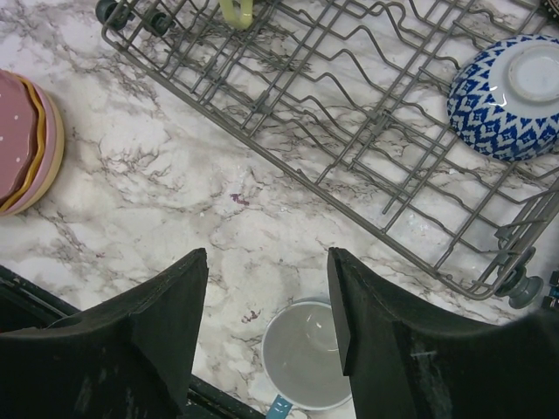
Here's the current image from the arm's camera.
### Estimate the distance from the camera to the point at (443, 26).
~36 centimeters

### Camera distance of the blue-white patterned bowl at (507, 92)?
~29 centimeters

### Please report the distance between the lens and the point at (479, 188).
~34 centimeters

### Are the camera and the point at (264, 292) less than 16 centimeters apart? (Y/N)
N

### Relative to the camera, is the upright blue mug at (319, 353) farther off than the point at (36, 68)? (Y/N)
N

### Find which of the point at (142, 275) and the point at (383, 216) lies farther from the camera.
the point at (142, 275)

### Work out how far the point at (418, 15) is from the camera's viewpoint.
~37 centimeters

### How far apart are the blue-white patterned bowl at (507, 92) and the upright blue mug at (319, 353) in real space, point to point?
~30 centimeters

